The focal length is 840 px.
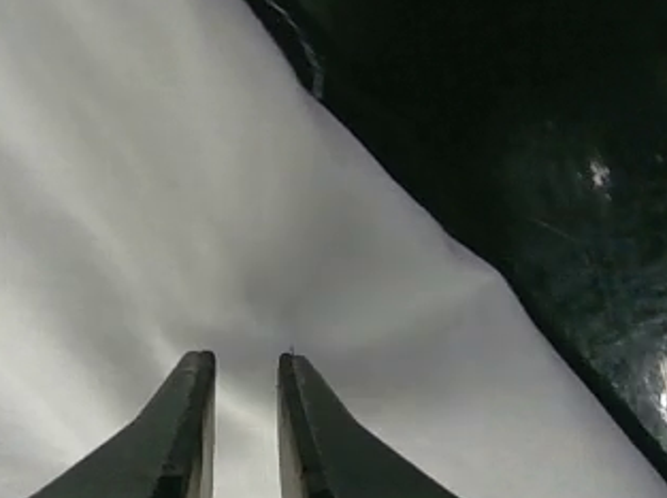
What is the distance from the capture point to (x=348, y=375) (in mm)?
150

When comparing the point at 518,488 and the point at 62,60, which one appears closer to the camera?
the point at 62,60

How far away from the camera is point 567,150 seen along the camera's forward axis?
12.9 centimetres

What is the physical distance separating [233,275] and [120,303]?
0.080ft

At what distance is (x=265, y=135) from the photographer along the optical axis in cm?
13.0

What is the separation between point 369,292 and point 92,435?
0.230ft

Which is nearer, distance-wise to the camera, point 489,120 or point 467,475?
point 489,120

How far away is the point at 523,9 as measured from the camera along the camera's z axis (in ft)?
0.39

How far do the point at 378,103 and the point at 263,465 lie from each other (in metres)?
0.08

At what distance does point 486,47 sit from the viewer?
0.12 m

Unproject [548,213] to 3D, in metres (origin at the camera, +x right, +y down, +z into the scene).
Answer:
(0.033, -0.005, 0.135)

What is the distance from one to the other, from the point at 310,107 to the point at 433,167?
0.071ft

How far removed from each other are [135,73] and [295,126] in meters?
0.03

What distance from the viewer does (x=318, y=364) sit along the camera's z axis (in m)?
0.15

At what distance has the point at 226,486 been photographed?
0.17 metres

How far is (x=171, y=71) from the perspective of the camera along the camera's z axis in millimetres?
126

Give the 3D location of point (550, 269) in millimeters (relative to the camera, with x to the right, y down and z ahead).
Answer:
(35, 3, 140)

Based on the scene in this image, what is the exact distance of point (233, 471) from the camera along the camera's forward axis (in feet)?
0.56

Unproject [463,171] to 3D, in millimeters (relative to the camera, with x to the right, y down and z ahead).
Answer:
(20, -12, 133)

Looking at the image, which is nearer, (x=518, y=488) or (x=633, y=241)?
(x=633, y=241)

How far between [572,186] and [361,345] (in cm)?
4.4
